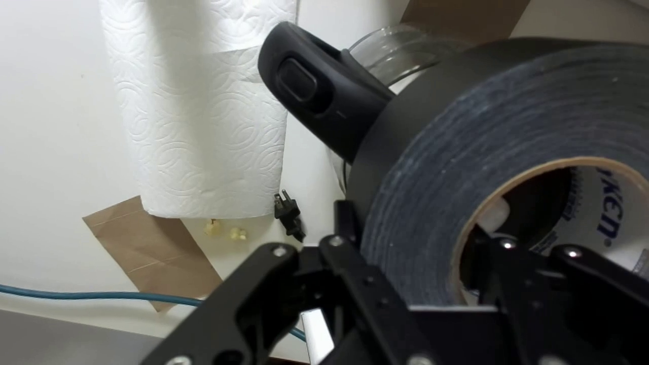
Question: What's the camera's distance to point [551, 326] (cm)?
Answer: Looks like 8.0cm.

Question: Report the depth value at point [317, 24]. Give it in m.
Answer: Estimated at 0.355m.

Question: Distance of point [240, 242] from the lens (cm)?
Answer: 46.8cm.

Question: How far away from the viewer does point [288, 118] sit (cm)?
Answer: 39.7cm.

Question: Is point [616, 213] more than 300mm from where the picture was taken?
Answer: no

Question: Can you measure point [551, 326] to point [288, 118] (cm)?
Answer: 34.5cm or so.

